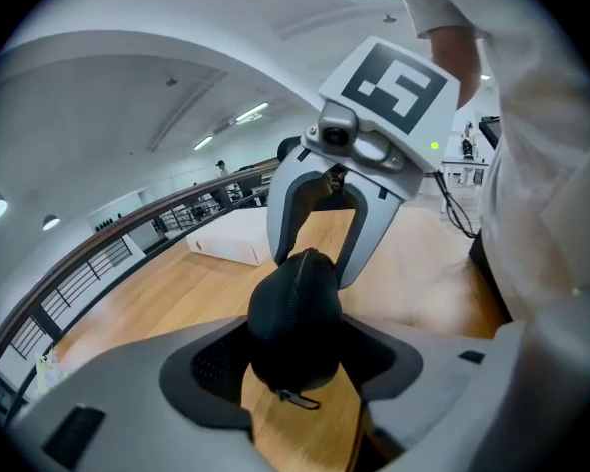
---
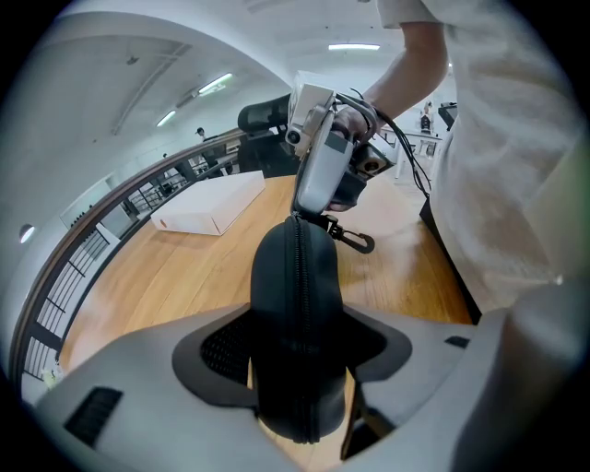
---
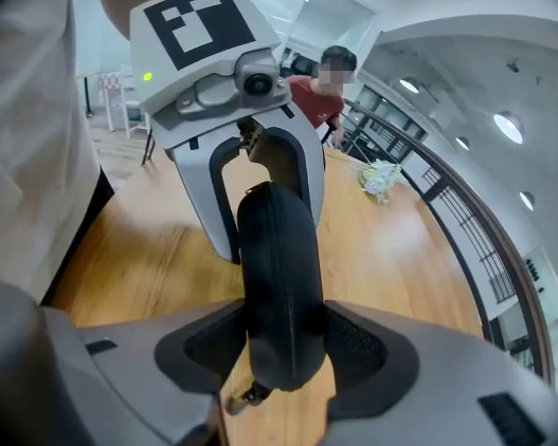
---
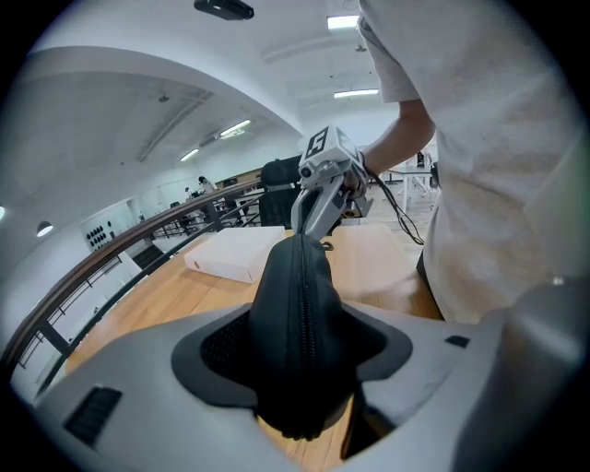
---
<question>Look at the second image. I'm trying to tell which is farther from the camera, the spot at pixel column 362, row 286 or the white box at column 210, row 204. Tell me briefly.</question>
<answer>The white box at column 210, row 204 is deeper.</answer>
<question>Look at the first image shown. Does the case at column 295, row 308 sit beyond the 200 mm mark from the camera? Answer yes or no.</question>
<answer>no</answer>
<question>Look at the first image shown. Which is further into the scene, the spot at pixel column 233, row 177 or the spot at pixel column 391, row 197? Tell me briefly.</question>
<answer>The more distant is the spot at pixel column 233, row 177.</answer>
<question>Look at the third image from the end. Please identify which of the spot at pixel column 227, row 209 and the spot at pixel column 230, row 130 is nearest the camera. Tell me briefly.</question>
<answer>Pretty sure it's the spot at pixel column 227, row 209.</answer>
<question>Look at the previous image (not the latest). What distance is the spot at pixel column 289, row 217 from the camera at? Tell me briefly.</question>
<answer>About 93 mm.</answer>
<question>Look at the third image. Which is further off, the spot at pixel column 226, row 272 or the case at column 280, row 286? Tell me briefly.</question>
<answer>The spot at pixel column 226, row 272 lies farther out.</answer>
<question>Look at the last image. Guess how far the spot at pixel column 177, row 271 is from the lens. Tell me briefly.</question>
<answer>460 mm.</answer>
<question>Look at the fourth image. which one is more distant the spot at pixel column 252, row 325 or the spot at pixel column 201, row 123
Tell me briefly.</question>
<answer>The spot at pixel column 201, row 123 is further.</answer>
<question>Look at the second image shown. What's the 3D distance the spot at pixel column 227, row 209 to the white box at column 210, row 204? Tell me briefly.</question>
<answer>~40 mm</answer>
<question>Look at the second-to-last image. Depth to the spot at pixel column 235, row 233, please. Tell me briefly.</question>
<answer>Its depth is about 115 mm.</answer>
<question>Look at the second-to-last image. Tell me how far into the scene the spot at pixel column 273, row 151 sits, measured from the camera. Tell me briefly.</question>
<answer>Roughly 139 mm.</answer>
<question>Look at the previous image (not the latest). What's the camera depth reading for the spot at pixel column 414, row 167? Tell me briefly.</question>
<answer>It's about 4359 mm away.</answer>
